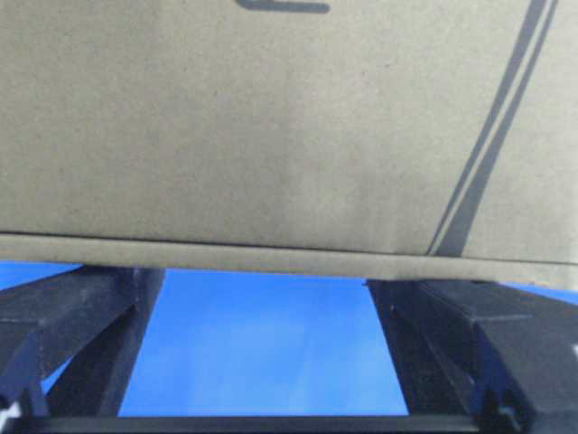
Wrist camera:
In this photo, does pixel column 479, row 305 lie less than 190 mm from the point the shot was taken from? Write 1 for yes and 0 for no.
1

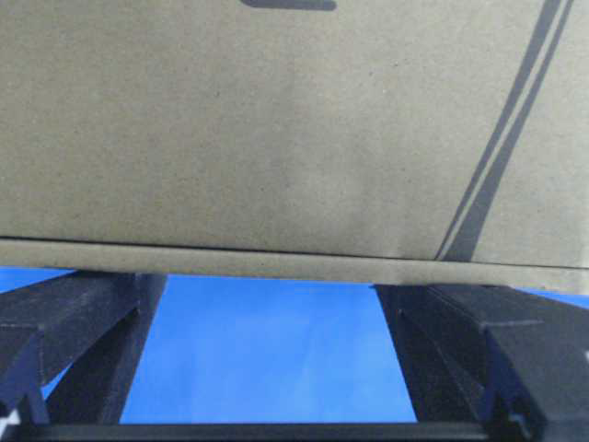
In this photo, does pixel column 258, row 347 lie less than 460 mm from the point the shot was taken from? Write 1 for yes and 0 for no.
1

